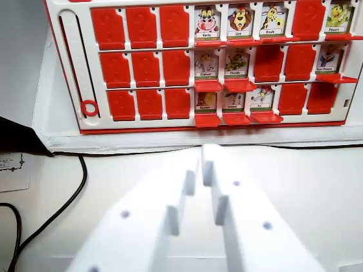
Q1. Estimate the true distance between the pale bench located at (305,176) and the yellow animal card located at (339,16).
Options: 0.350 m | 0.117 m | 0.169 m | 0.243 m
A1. 0.169 m

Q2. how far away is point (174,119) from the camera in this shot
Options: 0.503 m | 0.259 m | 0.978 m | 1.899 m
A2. 0.259 m

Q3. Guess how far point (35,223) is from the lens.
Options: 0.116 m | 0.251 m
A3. 0.251 m

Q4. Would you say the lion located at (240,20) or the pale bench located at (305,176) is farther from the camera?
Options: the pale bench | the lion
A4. the pale bench

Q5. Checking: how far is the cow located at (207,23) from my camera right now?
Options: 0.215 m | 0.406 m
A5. 0.215 m

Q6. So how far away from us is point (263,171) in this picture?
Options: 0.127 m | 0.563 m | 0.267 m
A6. 0.267 m

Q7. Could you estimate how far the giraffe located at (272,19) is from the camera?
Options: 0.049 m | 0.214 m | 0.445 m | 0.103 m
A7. 0.214 m

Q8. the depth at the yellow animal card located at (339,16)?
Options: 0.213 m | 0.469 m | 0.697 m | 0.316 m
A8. 0.213 m

